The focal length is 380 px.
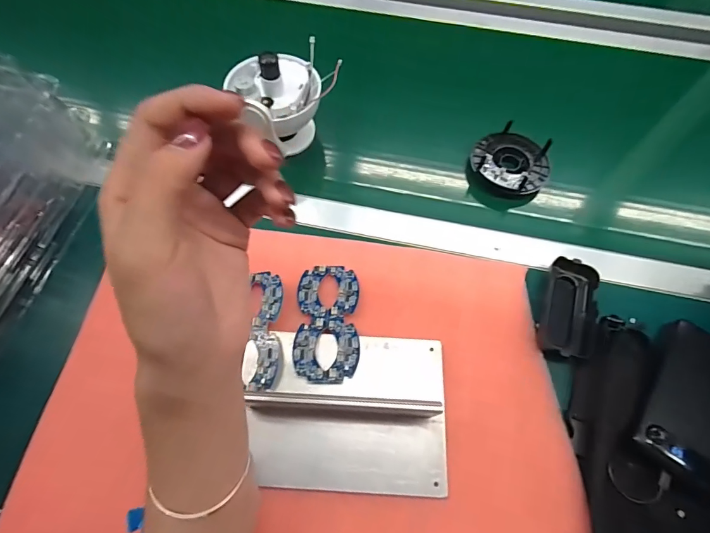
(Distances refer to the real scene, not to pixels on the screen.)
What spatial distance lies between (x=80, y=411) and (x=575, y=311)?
54.0 centimetres

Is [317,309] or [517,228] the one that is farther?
[517,228]

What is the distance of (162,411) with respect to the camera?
186 mm

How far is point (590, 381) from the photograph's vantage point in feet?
1.234

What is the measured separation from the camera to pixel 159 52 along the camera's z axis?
1219 millimetres

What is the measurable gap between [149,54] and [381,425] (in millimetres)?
1376

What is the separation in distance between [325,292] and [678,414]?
1.197 ft

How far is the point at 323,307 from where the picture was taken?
39.8cm

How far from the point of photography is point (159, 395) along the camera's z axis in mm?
177

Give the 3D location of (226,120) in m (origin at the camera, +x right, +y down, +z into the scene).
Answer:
(-0.051, -0.058, 0.149)

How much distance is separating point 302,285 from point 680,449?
0.387m

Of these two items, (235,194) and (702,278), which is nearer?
(235,194)

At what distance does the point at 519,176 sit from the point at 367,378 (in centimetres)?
31.5

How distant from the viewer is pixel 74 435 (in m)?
0.384

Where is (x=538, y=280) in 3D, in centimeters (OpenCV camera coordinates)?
(21.0, 1.6, 43.0)

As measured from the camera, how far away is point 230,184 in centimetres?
19.0

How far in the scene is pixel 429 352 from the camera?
1.258ft

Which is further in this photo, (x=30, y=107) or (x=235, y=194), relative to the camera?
(x=30, y=107)

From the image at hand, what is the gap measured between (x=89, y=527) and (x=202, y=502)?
0.289 m

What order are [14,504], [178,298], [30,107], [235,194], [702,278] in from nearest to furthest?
[178,298]
[235,194]
[14,504]
[30,107]
[702,278]

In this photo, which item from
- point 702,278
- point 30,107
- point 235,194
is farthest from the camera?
point 702,278

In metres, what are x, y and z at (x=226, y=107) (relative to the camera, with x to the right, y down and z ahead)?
(-0.050, -0.061, 0.145)

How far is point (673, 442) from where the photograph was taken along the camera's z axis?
343mm
